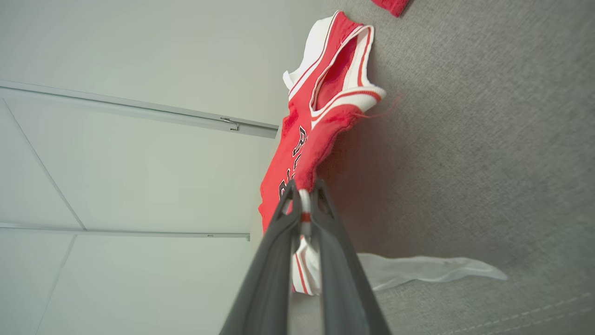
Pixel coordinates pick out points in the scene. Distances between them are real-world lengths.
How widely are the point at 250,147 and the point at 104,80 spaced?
0.49 meters

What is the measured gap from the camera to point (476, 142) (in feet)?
0.44

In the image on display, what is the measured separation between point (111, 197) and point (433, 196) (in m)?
1.20

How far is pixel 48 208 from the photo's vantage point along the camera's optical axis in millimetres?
926

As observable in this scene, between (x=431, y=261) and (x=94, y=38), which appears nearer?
(x=431, y=261)

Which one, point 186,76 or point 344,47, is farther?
point 186,76

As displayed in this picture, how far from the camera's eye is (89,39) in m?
0.55

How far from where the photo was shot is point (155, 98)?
70.0cm

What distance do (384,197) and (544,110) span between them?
0.12m

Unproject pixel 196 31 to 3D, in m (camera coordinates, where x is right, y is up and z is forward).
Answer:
(-0.265, 0.352, 0.595)

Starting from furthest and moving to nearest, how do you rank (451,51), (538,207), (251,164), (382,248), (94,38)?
(251,164) > (94,38) > (382,248) > (451,51) > (538,207)

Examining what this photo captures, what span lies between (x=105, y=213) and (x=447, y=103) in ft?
4.38

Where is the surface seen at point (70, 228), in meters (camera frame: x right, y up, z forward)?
(-1.076, -0.300, 1.044)

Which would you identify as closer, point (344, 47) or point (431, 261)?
point (431, 261)

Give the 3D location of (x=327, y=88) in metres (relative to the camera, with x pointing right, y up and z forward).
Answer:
(0.034, 0.087, 0.257)

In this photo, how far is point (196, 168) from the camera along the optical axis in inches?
37.32

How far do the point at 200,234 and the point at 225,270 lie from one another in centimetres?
25.3

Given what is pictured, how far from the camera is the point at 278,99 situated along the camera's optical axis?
79.4 cm

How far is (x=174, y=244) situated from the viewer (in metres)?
1.27

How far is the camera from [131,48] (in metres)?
0.59

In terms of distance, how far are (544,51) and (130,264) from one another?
1.50m

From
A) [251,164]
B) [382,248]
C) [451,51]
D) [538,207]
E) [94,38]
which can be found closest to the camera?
[538,207]

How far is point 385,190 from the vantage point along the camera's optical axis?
199 mm
